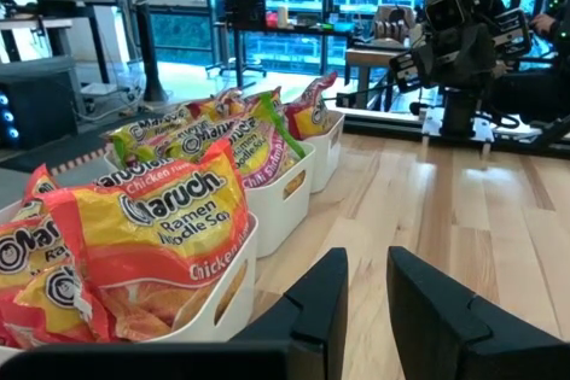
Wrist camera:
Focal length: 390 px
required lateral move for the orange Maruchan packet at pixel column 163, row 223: Left
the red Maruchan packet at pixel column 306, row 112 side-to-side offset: Left by 40 mm
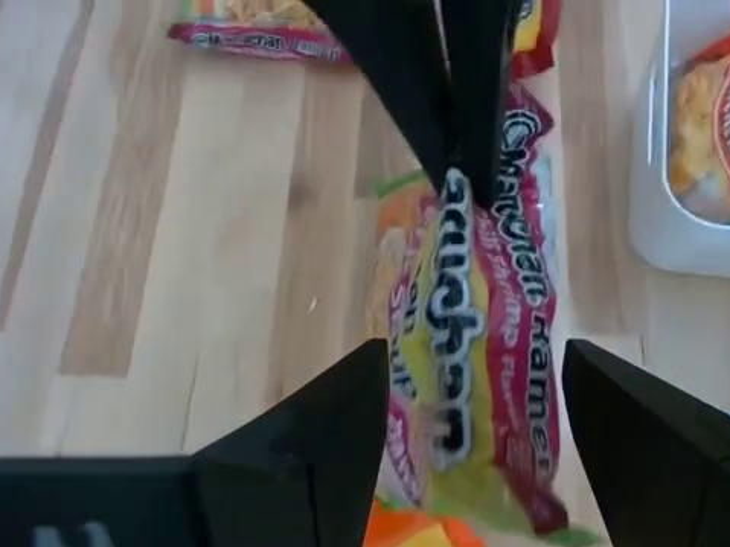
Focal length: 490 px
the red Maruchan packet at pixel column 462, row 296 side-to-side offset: Left by 4 mm
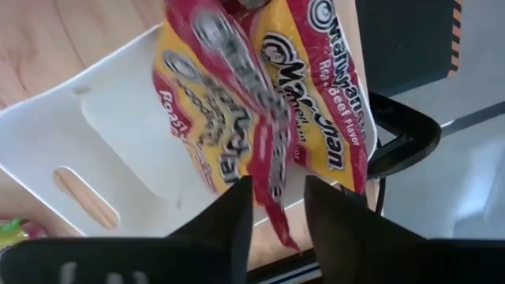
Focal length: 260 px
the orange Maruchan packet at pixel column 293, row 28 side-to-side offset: Right by 6 mm
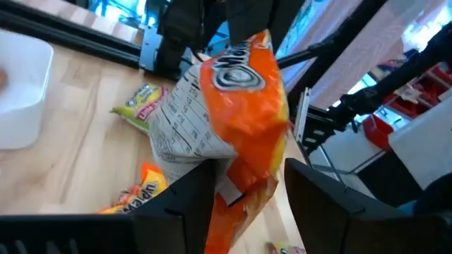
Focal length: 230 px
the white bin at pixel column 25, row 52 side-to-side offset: Left by 295 mm
